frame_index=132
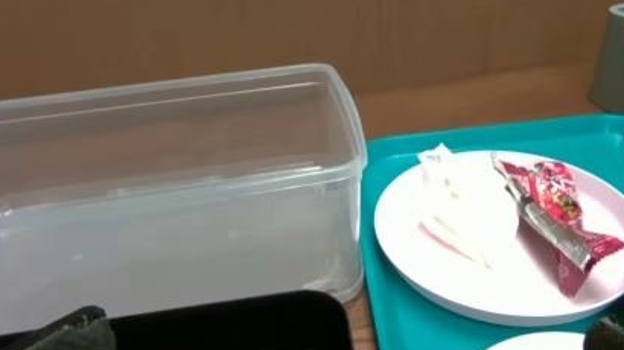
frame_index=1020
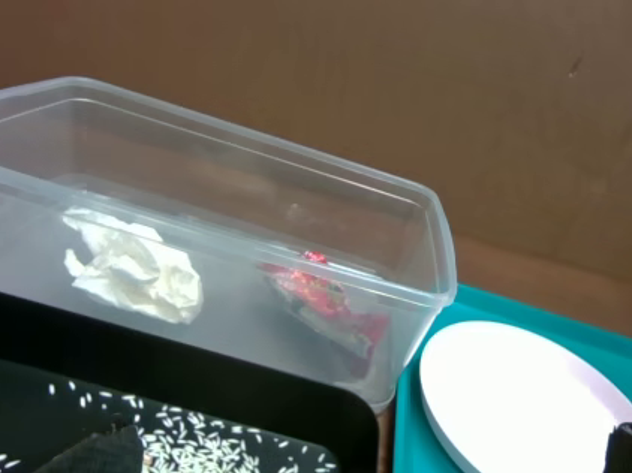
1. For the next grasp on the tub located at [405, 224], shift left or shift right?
Right.
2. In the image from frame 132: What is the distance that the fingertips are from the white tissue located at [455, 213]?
277 millimetres.
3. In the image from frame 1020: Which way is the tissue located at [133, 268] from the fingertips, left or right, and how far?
135 millimetres left.
